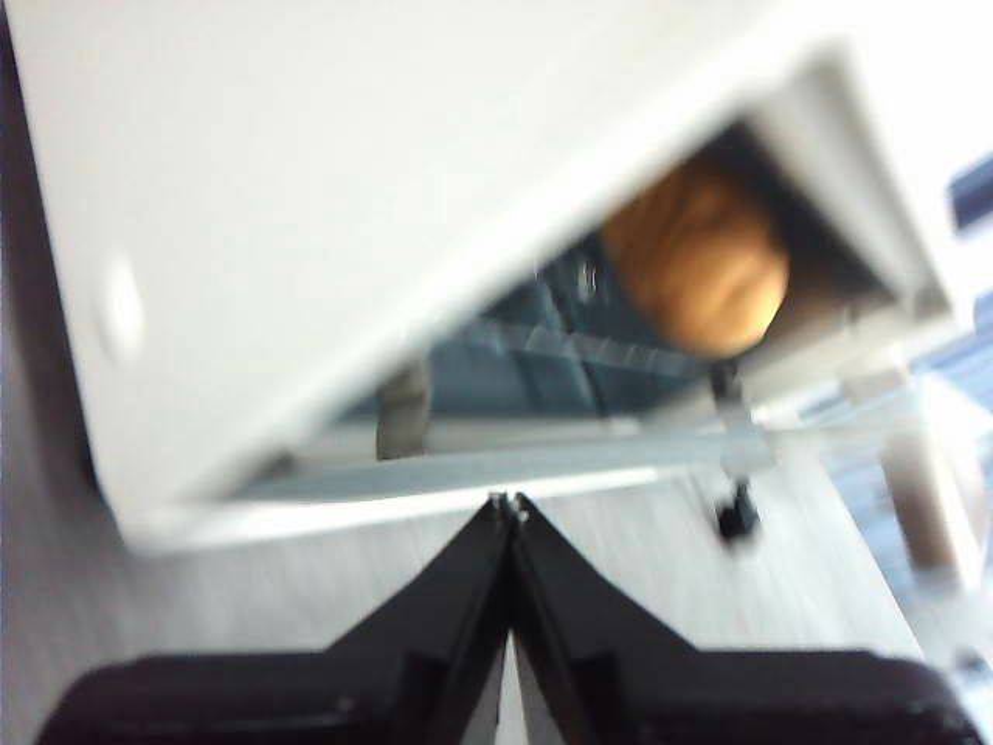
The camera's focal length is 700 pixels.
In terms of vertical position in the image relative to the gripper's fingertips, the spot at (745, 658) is further down.
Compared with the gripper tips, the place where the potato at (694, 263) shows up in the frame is higher.
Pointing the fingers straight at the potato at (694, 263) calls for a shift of 0.077 metres right and 0.011 metres up.
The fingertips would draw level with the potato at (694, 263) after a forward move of 0.189 metres.
